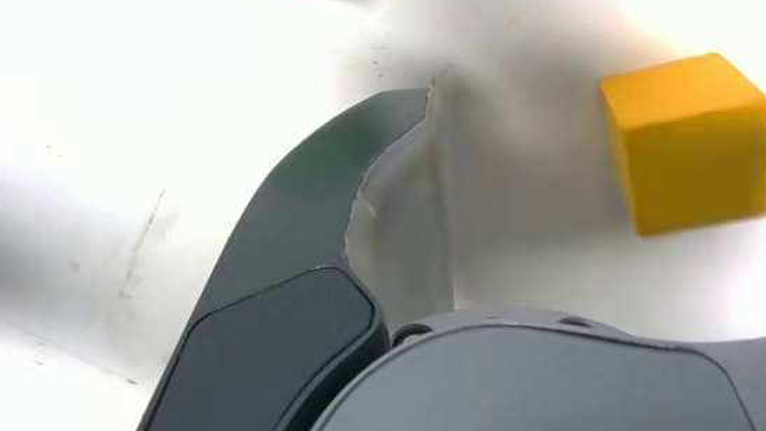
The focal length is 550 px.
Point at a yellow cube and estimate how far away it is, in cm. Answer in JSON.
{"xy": [685, 119], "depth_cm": 15.3}
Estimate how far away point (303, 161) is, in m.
0.097
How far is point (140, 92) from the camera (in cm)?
21.1
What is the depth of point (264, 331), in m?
0.069
